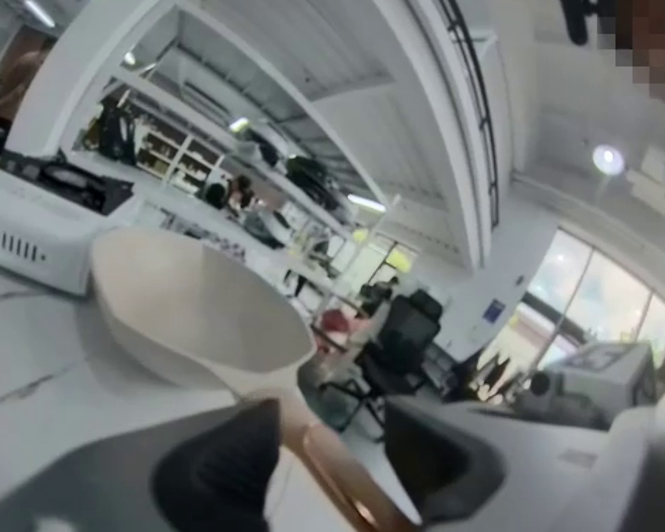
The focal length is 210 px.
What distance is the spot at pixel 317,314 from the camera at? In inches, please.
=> Around 69.8in.
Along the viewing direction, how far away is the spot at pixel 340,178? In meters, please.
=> 1.928m.
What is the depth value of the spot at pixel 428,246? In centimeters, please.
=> I'd estimate 472.7cm.
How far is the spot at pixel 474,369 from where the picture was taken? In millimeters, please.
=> 3108mm.
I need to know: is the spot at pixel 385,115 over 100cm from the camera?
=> yes
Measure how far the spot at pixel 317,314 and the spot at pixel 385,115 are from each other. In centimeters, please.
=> Close to 226.2cm.
